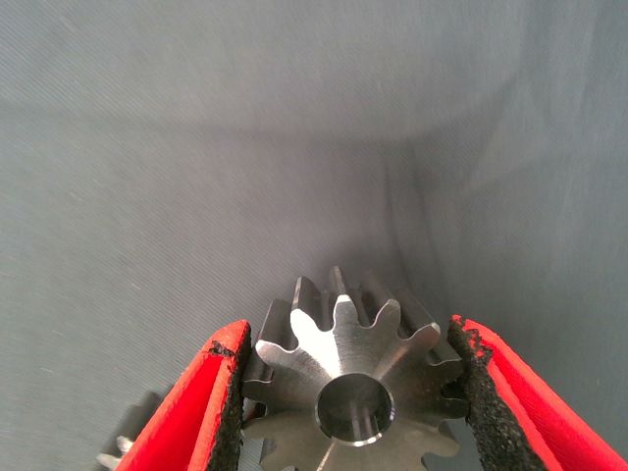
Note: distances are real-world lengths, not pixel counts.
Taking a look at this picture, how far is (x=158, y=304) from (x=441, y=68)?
0.129 metres

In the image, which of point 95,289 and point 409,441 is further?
point 95,289

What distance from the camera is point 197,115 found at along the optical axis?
0.122 m

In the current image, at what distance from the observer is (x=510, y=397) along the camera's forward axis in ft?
0.222

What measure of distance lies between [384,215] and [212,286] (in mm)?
67

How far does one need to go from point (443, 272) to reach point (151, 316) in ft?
0.354

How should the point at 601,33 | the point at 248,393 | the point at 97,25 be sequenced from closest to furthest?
1. the point at 248,393
2. the point at 97,25
3. the point at 601,33

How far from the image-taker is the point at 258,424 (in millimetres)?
78

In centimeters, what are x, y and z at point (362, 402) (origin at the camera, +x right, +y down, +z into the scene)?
(0.9, 3.6, 7.9)

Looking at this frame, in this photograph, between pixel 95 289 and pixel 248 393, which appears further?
pixel 95 289

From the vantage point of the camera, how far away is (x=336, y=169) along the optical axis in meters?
0.132

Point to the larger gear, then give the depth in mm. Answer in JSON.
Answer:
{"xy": [350, 392], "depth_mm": 79}

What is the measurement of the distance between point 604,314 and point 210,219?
0.525 ft

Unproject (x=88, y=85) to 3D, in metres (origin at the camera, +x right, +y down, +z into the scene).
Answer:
(-0.072, -0.045, 0.116)

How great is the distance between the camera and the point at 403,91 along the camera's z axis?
0.129m

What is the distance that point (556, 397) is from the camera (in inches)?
2.56

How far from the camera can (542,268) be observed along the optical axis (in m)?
0.145

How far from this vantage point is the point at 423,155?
0.134 meters
